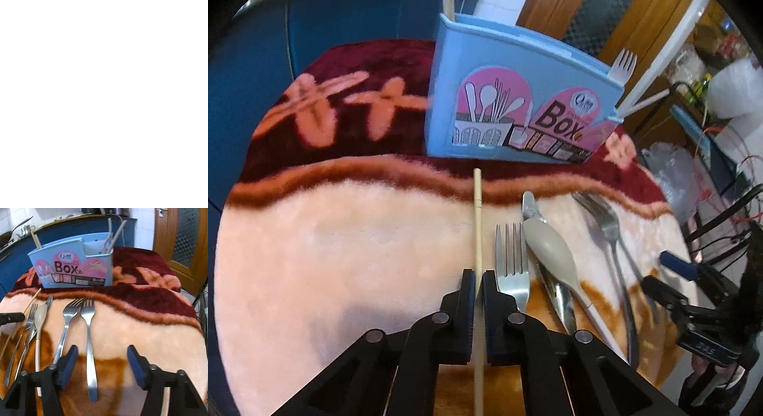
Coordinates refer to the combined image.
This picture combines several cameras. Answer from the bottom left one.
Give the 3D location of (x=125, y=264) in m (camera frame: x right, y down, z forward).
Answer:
(0.063, -0.137, 0.276)

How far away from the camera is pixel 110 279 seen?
213 millimetres

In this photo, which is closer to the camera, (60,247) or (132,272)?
(60,247)

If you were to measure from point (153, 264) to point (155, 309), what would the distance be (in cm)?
20.4

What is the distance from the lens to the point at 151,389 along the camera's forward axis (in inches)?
1.86

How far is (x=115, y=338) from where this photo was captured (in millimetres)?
138

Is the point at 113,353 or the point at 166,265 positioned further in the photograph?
the point at 166,265

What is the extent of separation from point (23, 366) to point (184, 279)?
1544 millimetres

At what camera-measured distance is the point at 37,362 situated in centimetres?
11.3

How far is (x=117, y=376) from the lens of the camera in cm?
10.5

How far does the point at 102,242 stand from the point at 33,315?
0.211 m

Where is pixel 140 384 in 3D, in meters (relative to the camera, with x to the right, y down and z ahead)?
(0.030, 0.058, 0.066)

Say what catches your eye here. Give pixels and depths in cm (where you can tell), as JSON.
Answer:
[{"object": "light blue utensil box", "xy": [74, 265], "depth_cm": 18.2}, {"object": "steel fork", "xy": [88, 314], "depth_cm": 16.3}, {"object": "wooden door", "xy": [186, 236]}]

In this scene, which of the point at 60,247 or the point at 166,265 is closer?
the point at 60,247

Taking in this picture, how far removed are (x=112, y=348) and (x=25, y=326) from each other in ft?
0.561

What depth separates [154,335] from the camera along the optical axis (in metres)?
0.136

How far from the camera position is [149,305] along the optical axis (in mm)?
171

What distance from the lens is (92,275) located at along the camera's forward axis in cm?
19.9
